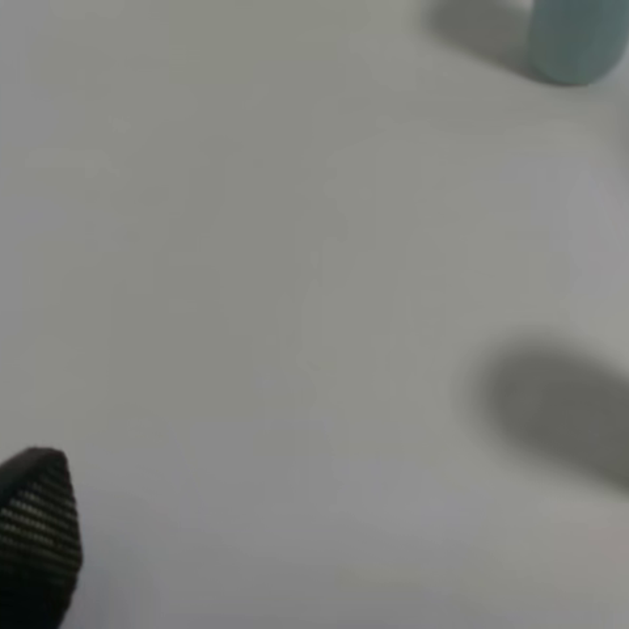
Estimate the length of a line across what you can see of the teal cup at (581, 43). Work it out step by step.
Actual size ~ 5.7 cm
Edges: (526, 43), (627, 43)
Size in the image = 627 - 526 = 101 px
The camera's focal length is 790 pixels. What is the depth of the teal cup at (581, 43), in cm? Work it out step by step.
Distance from the camera = focal length * actual size / size in the image = 790 * 5.7 / 101 = 44.6 cm
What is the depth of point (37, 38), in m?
0.537
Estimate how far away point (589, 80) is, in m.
0.486
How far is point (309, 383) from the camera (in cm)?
36.1
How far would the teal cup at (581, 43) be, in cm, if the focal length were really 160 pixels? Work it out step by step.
Distance from the camera = focal length * actual size / size in the image = 160 * 5.7 / 101 = 9.0 cm
